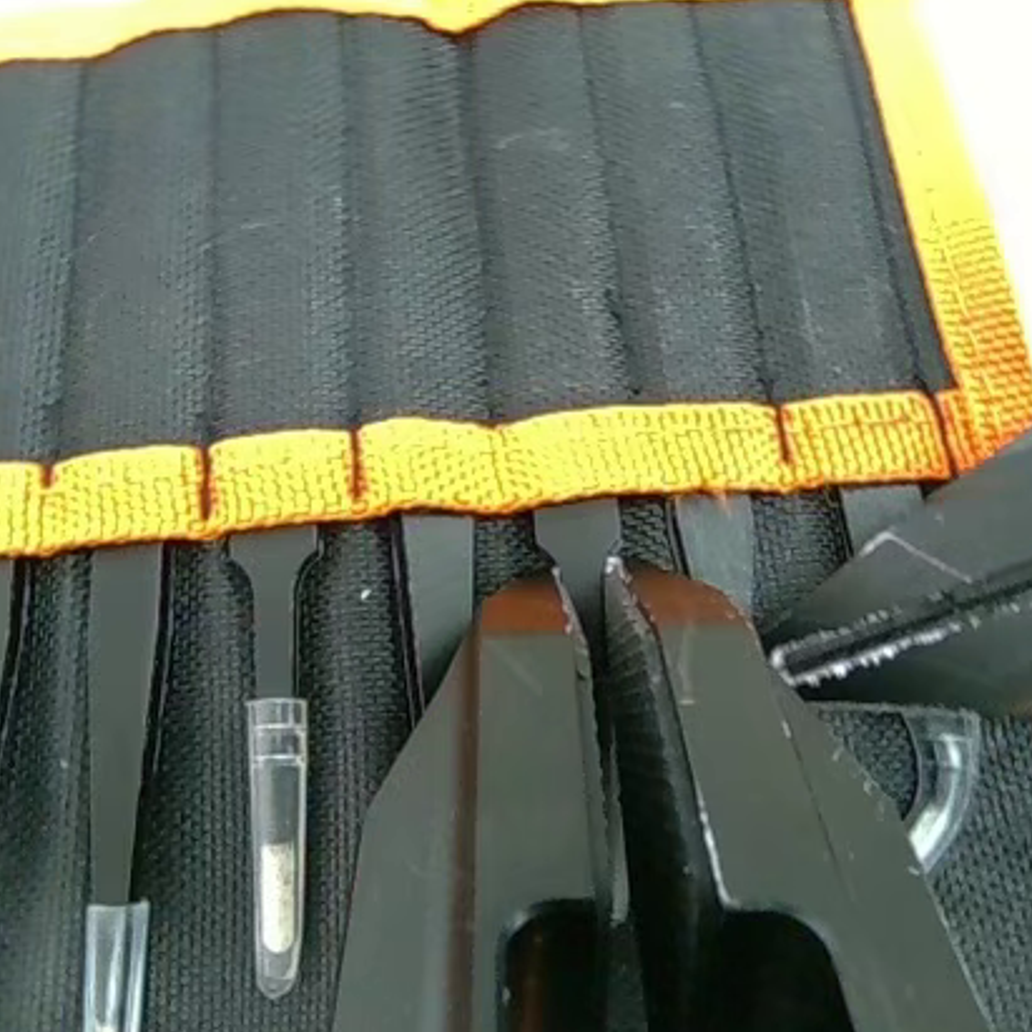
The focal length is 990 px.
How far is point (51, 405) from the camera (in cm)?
11.2
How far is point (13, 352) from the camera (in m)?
0.115
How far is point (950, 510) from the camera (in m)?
0.088
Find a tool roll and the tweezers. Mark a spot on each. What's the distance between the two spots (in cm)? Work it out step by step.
Tool roll: at (327, 224), depth ≈ 12.0 cm
Tweezers: at (274, 649), depth ≈ 10.2 cm
Gap across the image ≈ 4.9 cm
Depth gap = 12.0 − 10.2 = 1.8 cm
Distance = √(gap across the image² + depth gap²) = √(4.9² + 1.8²) = 5.2 cm
